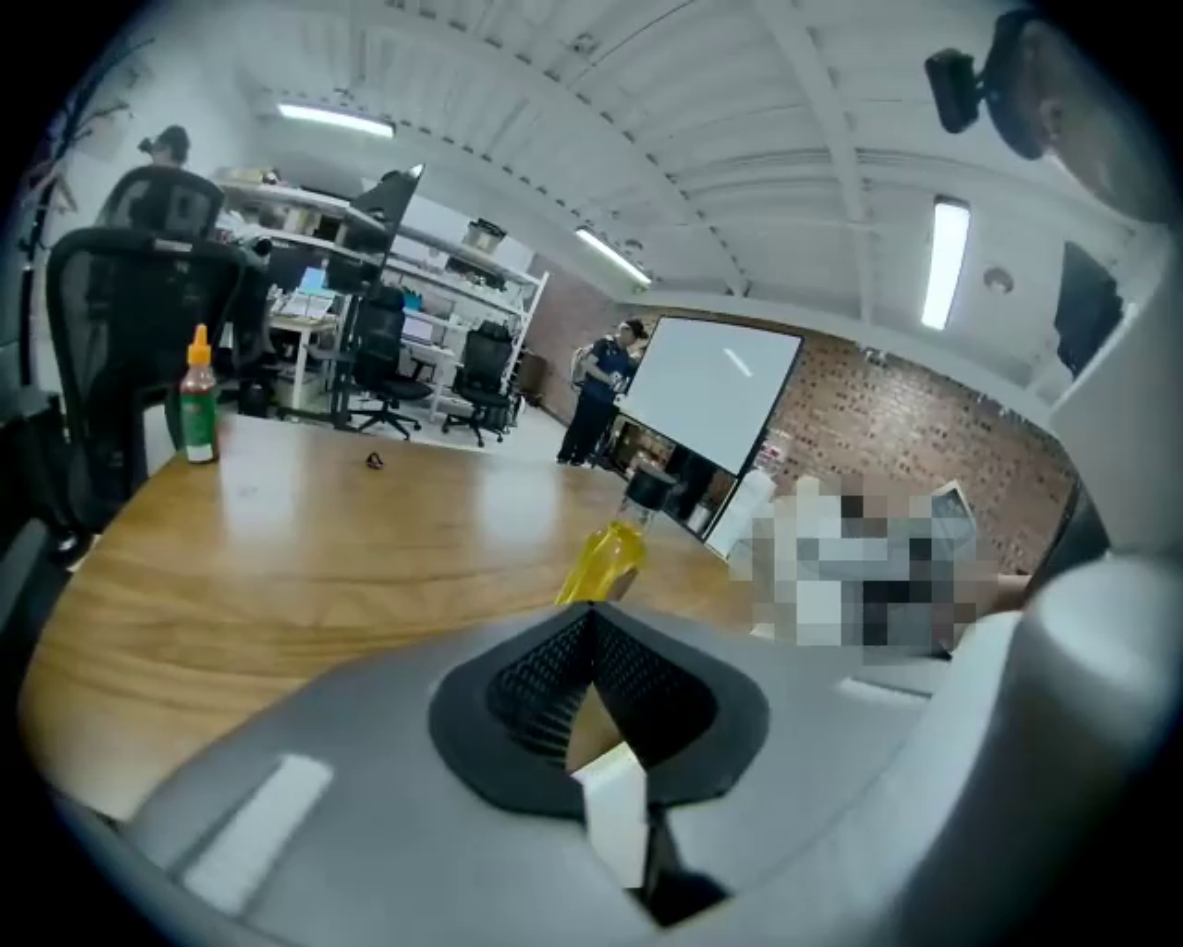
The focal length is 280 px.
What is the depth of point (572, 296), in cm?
546.4
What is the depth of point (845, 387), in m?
2.101
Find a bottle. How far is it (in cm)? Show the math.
Location: (610, 563)
Edges: (596, 530), (643, 556)
Apparent size = sqrt((643 - 596)^2 + (556 - 530)^2) = 54 px
Physical size ≈ 4.4 cm
Depth = focal length * physical size / apparent size = 280 * 4.4 / 54 = 22.8 cm
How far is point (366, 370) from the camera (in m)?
1.652
